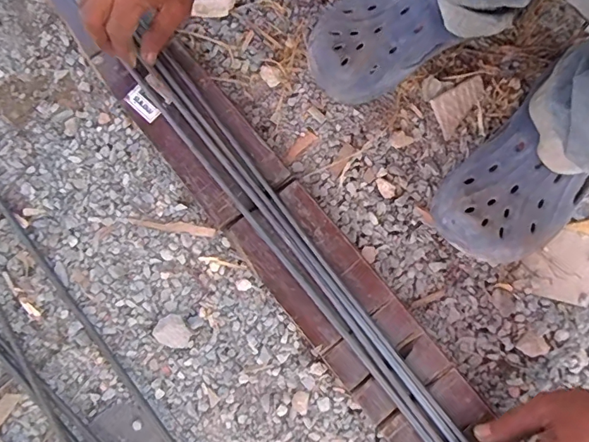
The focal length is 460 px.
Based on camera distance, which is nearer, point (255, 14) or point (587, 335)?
point (587, 335)

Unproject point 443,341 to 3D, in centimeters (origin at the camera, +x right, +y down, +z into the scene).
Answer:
(14.6, 11.8, 45.0)

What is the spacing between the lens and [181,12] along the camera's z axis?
438 millimetres

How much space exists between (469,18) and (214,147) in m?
0.271

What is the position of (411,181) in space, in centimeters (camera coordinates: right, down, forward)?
(12.2, -4.1, 47.9)

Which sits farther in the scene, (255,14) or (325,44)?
(255,14)

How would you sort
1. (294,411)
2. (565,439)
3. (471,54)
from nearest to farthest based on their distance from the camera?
(565,439) → (294,411) → (471,54)

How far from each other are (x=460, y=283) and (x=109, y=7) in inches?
16.69

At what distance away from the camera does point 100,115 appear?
1.609ft

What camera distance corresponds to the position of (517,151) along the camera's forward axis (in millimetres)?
420

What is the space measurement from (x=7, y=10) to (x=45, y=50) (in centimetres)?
7.5

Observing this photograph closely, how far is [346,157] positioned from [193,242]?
0.180 meters

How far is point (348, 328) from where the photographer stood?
430 mm

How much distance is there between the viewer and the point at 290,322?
0.455 metres

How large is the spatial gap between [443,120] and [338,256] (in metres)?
0.181

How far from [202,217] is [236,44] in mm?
195

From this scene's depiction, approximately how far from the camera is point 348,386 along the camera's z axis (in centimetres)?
42.6

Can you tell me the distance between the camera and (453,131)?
482 millimetres

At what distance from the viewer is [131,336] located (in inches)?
17.76

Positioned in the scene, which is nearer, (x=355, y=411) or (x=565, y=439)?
(x=565, y=439)

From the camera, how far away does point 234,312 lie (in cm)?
45.5

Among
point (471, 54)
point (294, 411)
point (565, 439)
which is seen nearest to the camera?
point (565, 439)

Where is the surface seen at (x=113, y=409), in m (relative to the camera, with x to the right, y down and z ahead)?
(-0.176, 0.183, 0.439)
